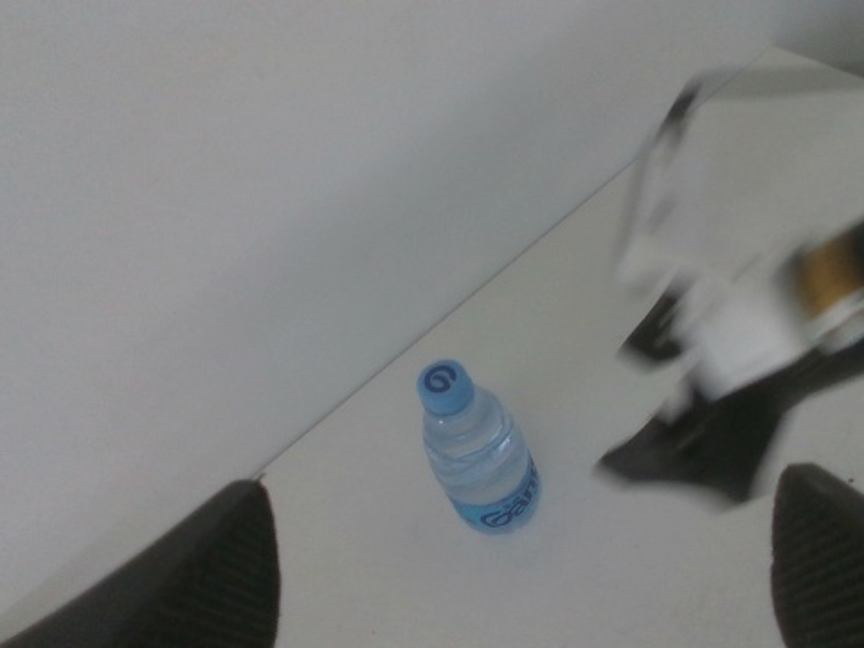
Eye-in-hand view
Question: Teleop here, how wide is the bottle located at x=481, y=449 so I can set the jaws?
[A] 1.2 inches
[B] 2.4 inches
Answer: B

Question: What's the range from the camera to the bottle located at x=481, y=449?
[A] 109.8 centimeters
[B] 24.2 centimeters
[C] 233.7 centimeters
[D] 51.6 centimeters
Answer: D

